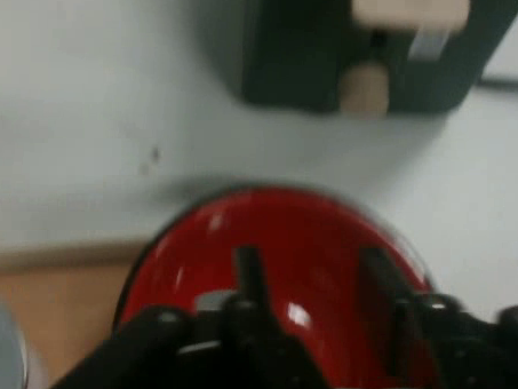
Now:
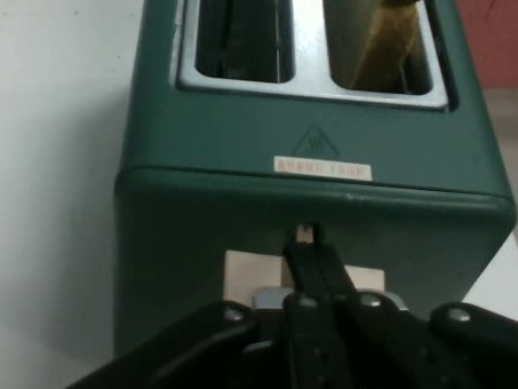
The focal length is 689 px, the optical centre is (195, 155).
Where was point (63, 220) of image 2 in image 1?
out of view
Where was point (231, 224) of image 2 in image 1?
out of view
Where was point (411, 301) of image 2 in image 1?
[480, 17]
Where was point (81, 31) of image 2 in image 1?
out of view
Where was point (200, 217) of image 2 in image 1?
out of view
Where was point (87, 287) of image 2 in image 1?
[214, 48]
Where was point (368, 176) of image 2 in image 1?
out of view
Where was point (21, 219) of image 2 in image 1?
out of view
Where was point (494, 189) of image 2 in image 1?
out of view
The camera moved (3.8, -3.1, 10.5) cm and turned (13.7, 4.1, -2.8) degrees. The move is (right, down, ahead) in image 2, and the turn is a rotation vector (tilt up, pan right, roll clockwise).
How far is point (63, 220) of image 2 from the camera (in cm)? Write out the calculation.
Match in image 1: out of view, so can't triangulate
Depth by eye: about 39.3 cm
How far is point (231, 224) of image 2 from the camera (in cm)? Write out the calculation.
Match in image 1: out of view, so can't triangulate
Depth by eye: about 21.9 cm
